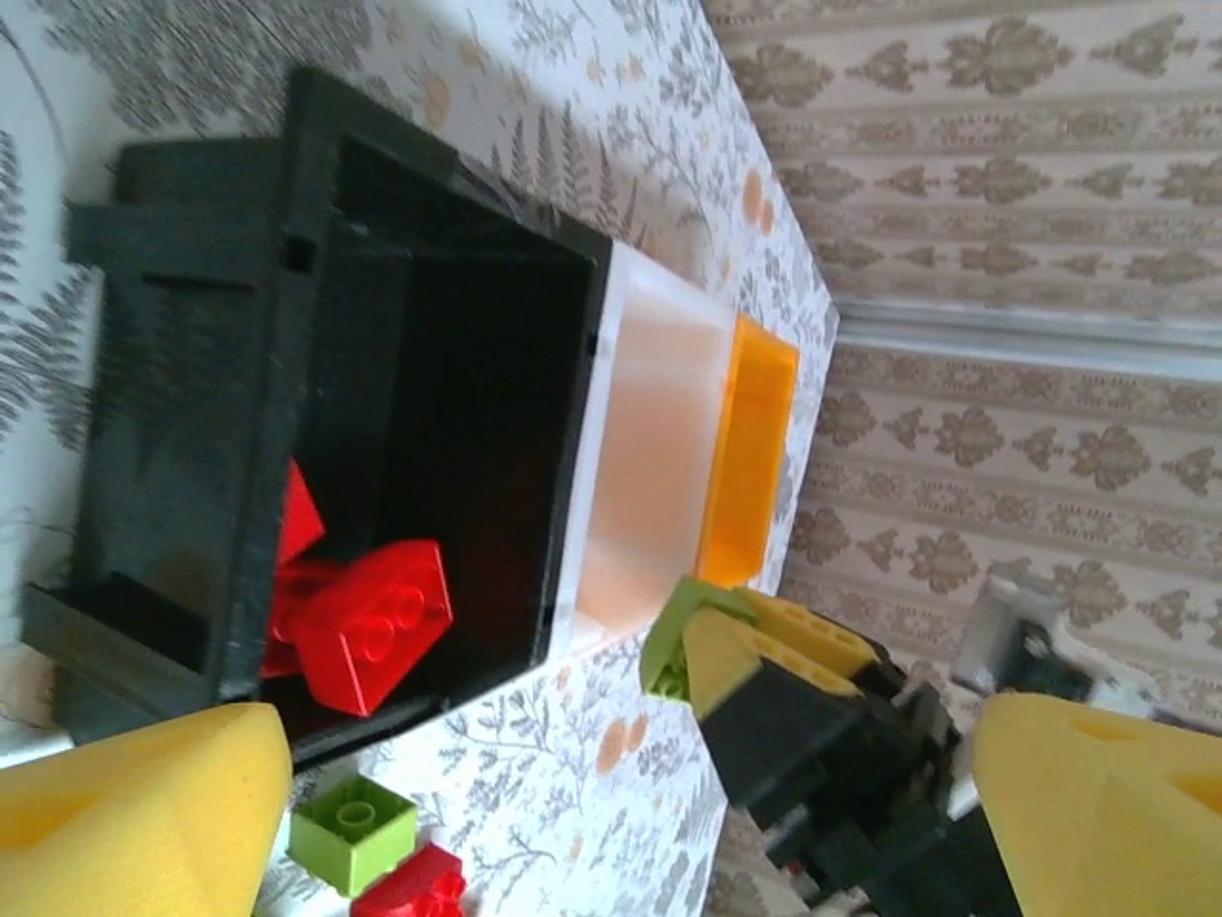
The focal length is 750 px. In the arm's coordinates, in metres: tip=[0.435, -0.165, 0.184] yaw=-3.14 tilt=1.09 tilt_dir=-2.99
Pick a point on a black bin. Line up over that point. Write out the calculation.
Black bin: pixel (210, 383)
Going straight down, the gripper lands: left of the image
Error right in the image ≈ 0.023 m
Error up in the image ≈ 0.030 m
Image right, in the arm's axes = (cos(yaw), sin(yaw)) = (cos(-3.14), sin(-3.14)) = (-1.000, -0.002)
Image up, in the arm's axes = (-sin(yaw), cos(yaw)) = (0.002, -1.000)
Move = error right · image right + error up · image up = 0.023 · (-1.000, -0.002) + 0.030 · (0.002, -1.000) = (-0.023, -0.030) m
Goal = tip + move = (0.435, -0.165) + (-0.023, -0.030) = (0.412, -0.195) m
Distance to move = √((-0.023)² + (-0.030)²) = 0.038 m
Lined up before moving (within 0.02 m)? 0.038 ≥ 0.02, so no
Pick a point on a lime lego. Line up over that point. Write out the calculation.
Lime lego: pixel (356, 831)
Going straight down, the gripper lands: left of the image
Error right in the image ≈ 0.068 m
Error up in the image ≈ -0.144 m
Image right, in the arm's axes = (cos(yaw), sin(yaw)) = (cos(-3.14), sin(-3.14)) = (-1.000, -0.002)
Image up, in the arm's axes = (-sin(yaw), cos(yaw)) = (0.002, -1.000)
Move = error right · image right + error up · image up = 0.068 · (-1.000, -0.002) + (-0.144) · (0.002, -1.000) = (-0.068, 0.144) m
Goal = tip + move = (0.435, -0.165) + (-0.068, 0.144) = (0.367, -0.021) m
Distance to move = √((-0.068)² + 0.144²) = 0.159 m
Lined up before moving (within 0.02 m)? 0.159 ≥ 0.02, so no
